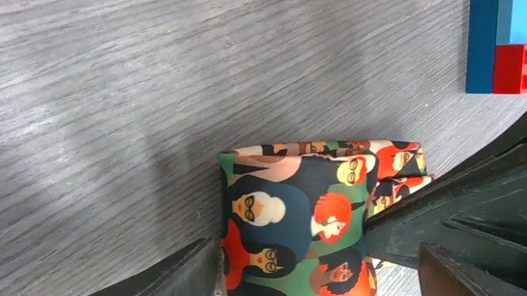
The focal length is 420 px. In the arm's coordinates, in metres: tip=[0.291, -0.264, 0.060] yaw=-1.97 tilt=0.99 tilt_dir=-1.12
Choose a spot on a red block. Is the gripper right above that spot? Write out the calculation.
Red block: pixel (523, 61)
Where the gripper would land: (314, 246)
Error right in the image ≈ 0.193 m
Error up in the image ≈ 0.082 m
Image right, in the arm's axes = (cos(yaw), sin(yaw)) = (cos(-1.97), sin(-1.97)) = (-0.389, -0.921)
Image up, in the arm's axes = (-sin(yaw), cos(yaw)) = (0.921, -0.389)
Move = error right * image right + error up * image up = 0.193 * (-0.389, -0.921) + 0.082 * (0.921, -0.389) = (0.000, -0.210) m
New position = tip + move = (0.291, -0.264) + (0.000, -0.210) = (0.291, -0.474) m
Length of the move = sqrt(0.000^2 + (-0.210)^2) = 0.210 m
Lined up (within 0.02 m)? 0.210 >= 0.02, so no
